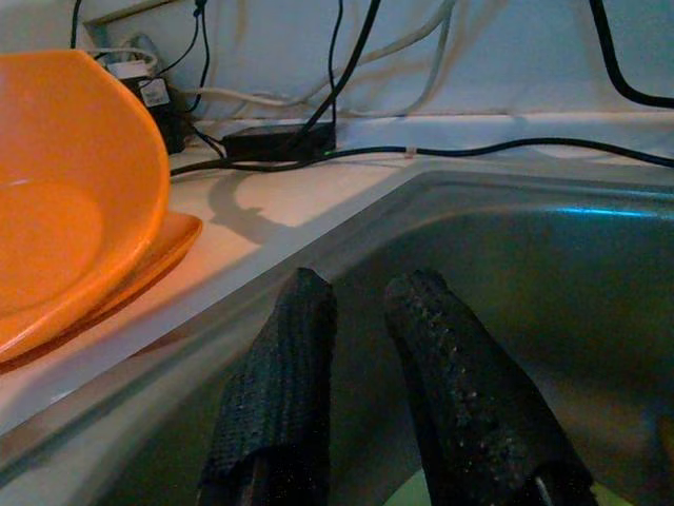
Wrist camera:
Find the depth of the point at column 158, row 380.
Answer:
Measured from the camera, the point at column 158, row 380 is 168 millimeters away.
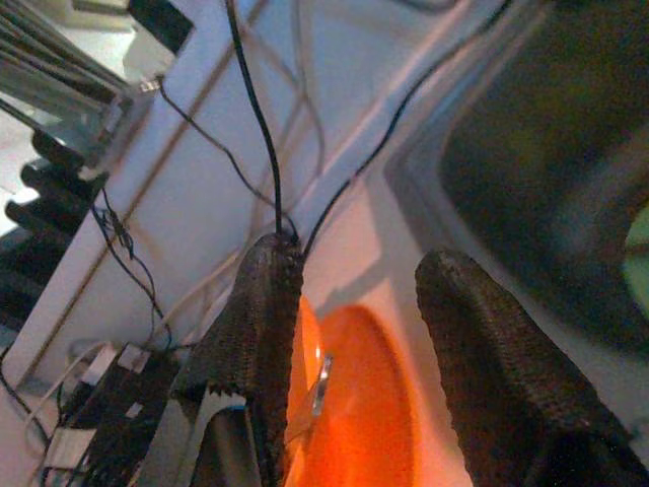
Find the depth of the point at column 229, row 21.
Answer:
Measured from the camera, the point at column 229, row 21 is 362 millimeters away.
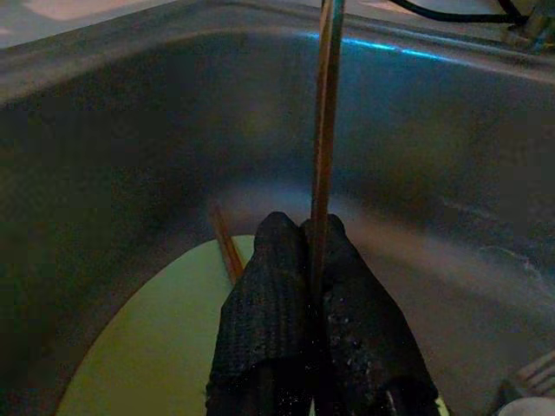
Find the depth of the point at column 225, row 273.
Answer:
Measured from the camera, the point at column 225, row 273 is 261 millimeters away.
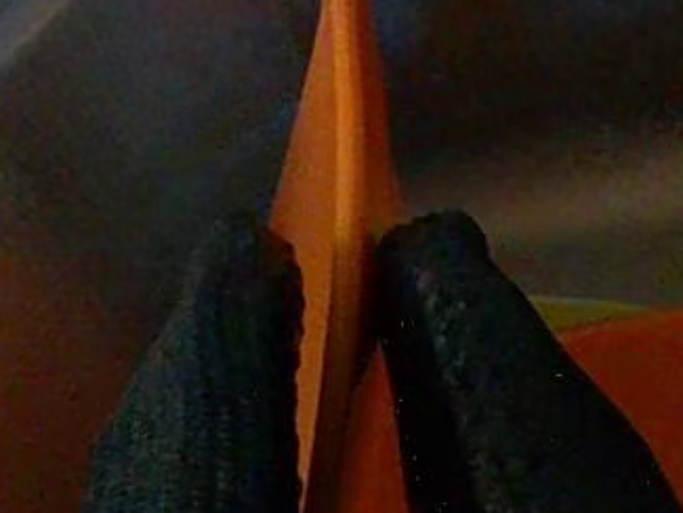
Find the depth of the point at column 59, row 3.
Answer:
Measured from the camera, the point at column 59, row 3 is 268 millimeters away.
